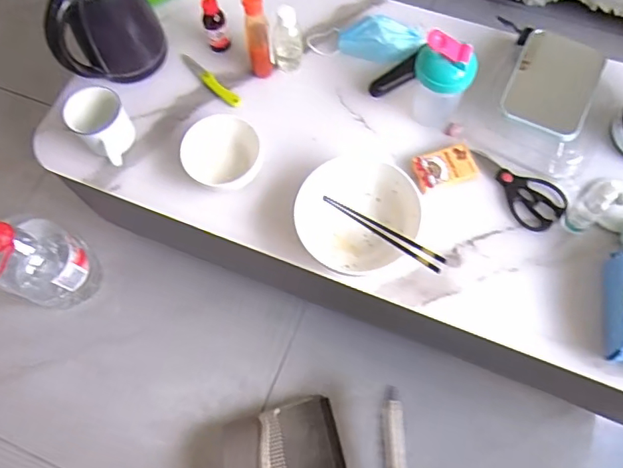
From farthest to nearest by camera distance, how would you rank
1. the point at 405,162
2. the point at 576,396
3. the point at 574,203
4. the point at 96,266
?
the point at 96,266 → the point at 576,396 → the point at 405,162 → the point at 574,203

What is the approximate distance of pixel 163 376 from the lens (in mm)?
1186

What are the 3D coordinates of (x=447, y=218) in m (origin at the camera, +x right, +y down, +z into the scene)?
(0.231, -0.026, 0.854)

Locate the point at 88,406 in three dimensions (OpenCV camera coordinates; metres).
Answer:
(-0.516, 0.399, 1.170)

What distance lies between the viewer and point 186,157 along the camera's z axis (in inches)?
33.28

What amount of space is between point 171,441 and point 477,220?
0.813 m

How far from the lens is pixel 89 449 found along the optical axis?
1.138 m

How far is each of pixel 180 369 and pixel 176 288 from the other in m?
0.191

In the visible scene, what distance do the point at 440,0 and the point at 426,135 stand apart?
0.776 meters

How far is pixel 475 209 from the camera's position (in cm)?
85.1

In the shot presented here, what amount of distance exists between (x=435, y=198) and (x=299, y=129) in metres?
0.280

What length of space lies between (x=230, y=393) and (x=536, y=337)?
25.84 inches

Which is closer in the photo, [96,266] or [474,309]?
[474,309]

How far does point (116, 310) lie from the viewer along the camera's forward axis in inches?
48.04

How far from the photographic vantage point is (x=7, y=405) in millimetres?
1155

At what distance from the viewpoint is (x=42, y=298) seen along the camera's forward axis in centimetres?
111.8

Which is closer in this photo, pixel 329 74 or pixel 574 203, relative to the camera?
pixel 574 203

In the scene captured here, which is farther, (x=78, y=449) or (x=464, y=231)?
(x=78, y=449)

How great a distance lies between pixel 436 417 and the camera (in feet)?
3.547

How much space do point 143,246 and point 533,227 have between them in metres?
0.872

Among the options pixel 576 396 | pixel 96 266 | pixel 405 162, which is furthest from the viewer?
pixel 96 266

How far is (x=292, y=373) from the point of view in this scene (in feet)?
3.720

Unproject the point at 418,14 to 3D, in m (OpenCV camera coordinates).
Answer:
(0.213, -0.438, 1.012)
